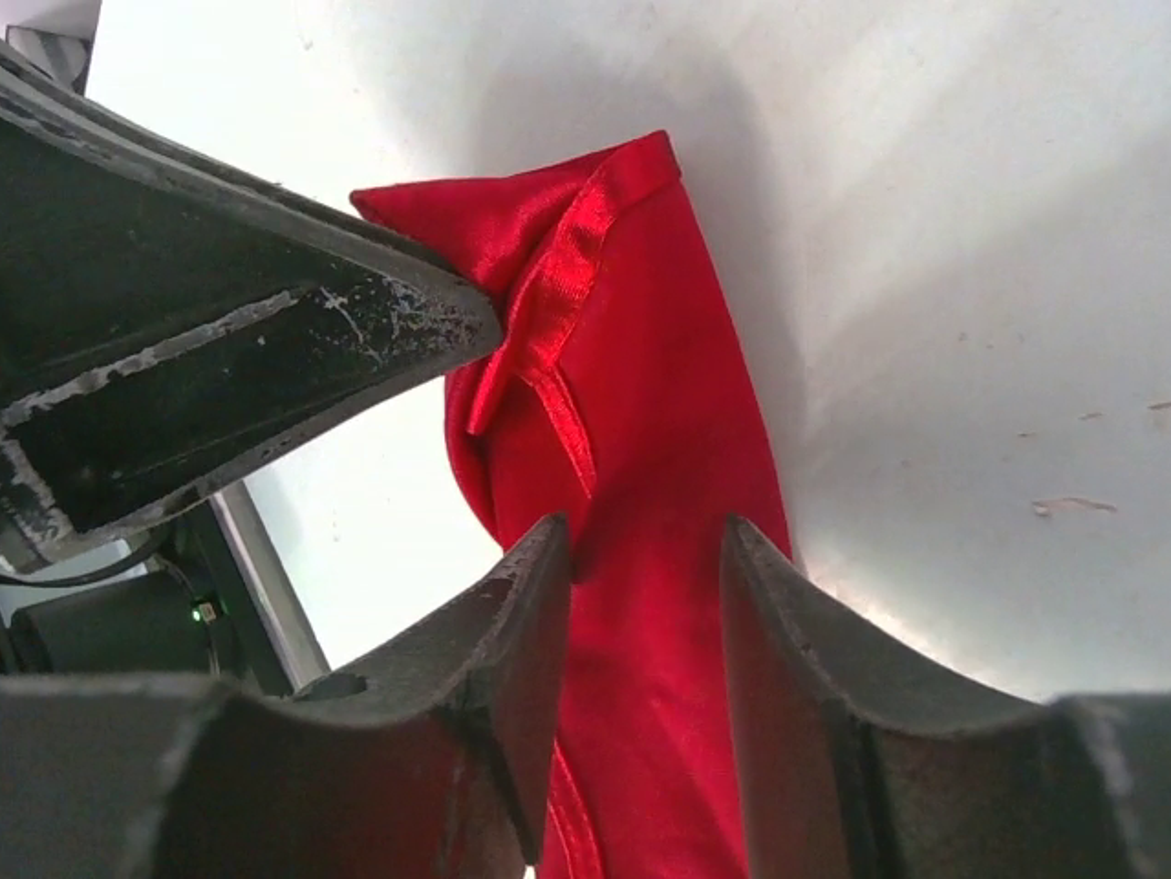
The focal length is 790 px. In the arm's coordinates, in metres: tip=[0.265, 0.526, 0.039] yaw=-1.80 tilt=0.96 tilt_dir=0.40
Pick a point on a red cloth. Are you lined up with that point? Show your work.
Red cloth: pixel (604, 425)
Going straight down, the gripper lands at: (665, 522)
Error right in the image ≈ -0.011 m
Error up in the image ≈ 0.018 m
Image right, in the arm's axes = (cos(yaw), sin(yaw)) = (cos(-1.80), sin(-1.80)) = (-0.227, -0.974)
Image up, in the arm's axes = (-sin(yaw), cos(yaw)) = (0.974, -0.227)
Move = error right · image right + error up · image up = -0.011 · (-0.227, -0.974) + 0.018 · (0.974, -0.227) = (0.020, 0.007) m
Target = tip + move = (0.265, 0.526) + (0.020, 0.007) = (0.285, 0.533) m
Length of the move = √(0.020² + 0.007²) = 0.021 m
Lined up (within 0.02 m)? 0.021 ≥ 0.02, so no
